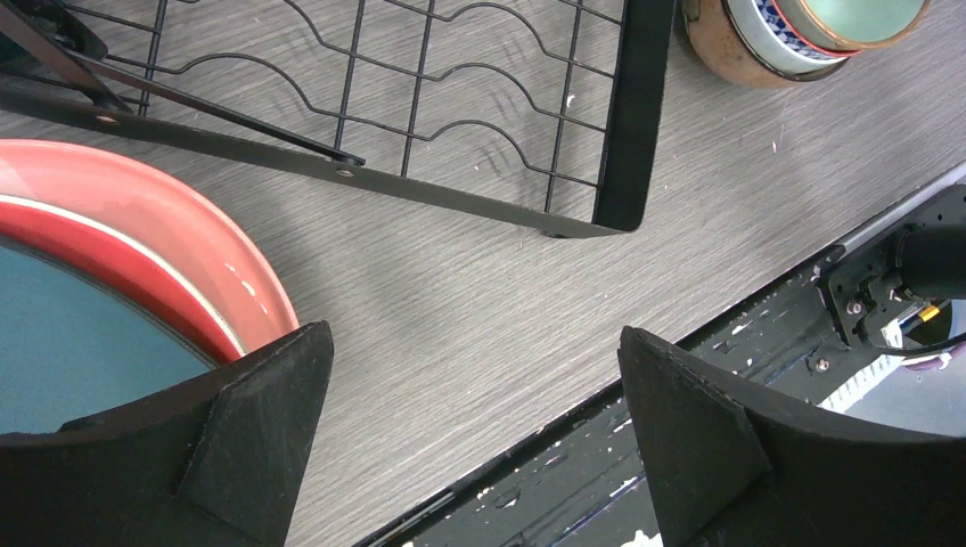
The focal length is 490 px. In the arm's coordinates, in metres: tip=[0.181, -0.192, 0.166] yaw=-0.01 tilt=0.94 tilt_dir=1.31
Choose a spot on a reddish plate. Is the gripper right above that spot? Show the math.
Reddish plate: at (82, 179)
Going straight down, the gripper lands at: (393, 312)
Gap right in the image ≈ -0.139 m
Gap up in the image ≈ 0.060 m
Image right, in the arm's axes = (cos(yaw), sin(yaw)) = (cos(-0.01), sin(-0.01)) = (1.000, -0.010)
Image up, in the arm's axes = (-sin(yaw), cos(yaw)) = (0.010, 1.000)
Move = gap right × image right + gap up × image up = -0.139 × (1.000, -0.010) + 0.060 × (0.010, 1.000) = (-0.138, 0.061) m
Target = tip + move = (0.181, -0.192) + (-0.138, 0.061) = (0.043, -0.131) m
Distance to move = √((-0.138)² + 0.061²) = 0.151 m
Lined up (within 0.02 m)? 0.151 ≥ 0.02, so no
